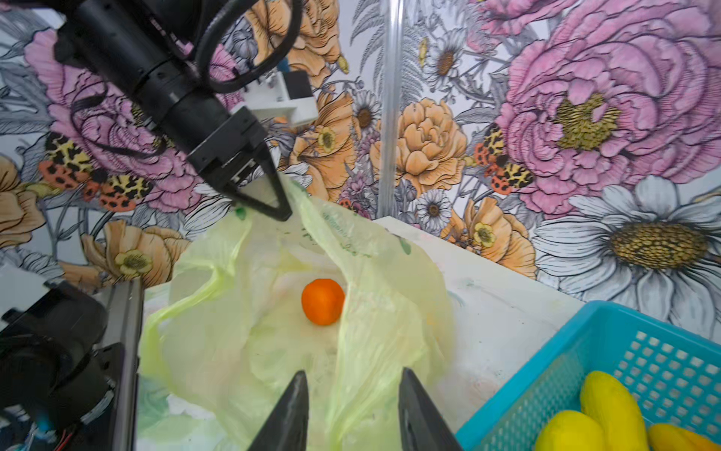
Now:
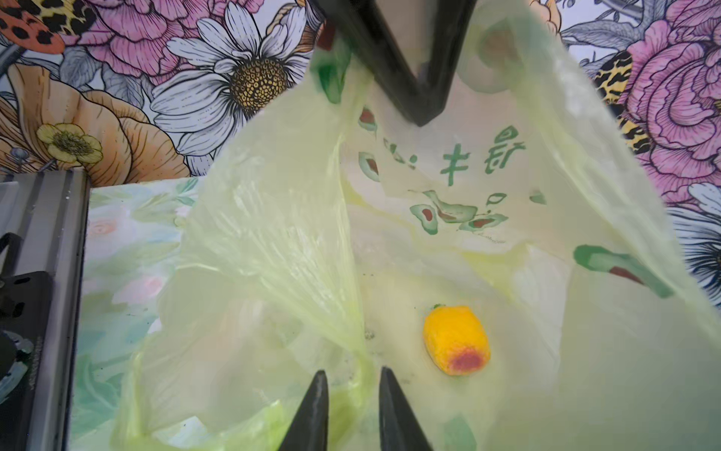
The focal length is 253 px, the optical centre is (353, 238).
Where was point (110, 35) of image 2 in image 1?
[161, 192]
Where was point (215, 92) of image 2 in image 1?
[225, 209]
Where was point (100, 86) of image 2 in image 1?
[154, 222]
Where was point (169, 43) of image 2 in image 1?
[195, 188]
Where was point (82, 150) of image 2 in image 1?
[140, 265]
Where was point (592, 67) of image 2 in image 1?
[477, 134]
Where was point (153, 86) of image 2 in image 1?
[185, 215]
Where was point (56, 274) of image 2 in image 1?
[125, 343]
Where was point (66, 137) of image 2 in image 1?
[131, 258]
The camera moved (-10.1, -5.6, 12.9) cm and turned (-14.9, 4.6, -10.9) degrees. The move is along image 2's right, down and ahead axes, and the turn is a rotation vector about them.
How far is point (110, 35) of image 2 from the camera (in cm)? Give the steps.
Same point in image 1: (161, 192)
Lens distortion: small, but non-square pixels can throw off triangulation
Estimated depth ≈ 32.8 cm
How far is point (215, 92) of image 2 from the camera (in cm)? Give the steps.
Same point in image 1: (225, 209)
Lens distortion: small, but non-square pixels can throw off triangulation
Estimated depth ≈ 42.4 cm
